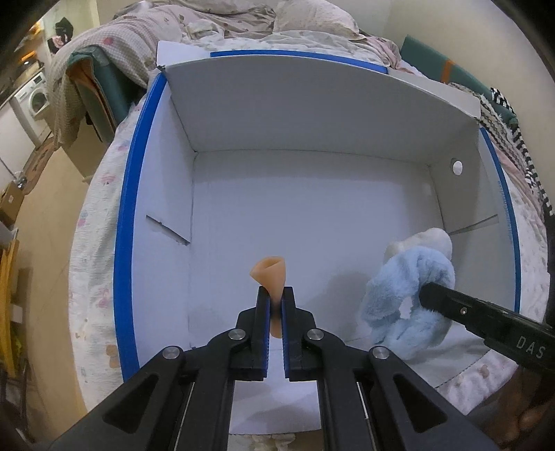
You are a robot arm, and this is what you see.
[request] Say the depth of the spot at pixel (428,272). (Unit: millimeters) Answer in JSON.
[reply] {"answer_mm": 122}
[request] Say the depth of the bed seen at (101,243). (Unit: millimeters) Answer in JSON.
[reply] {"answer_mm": 202}
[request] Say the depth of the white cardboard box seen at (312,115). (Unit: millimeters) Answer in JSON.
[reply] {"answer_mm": 176}
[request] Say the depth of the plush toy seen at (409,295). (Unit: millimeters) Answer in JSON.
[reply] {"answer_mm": 127}
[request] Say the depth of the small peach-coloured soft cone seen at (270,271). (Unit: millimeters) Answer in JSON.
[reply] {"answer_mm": 110}
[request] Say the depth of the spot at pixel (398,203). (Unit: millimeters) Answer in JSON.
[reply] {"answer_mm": 231}
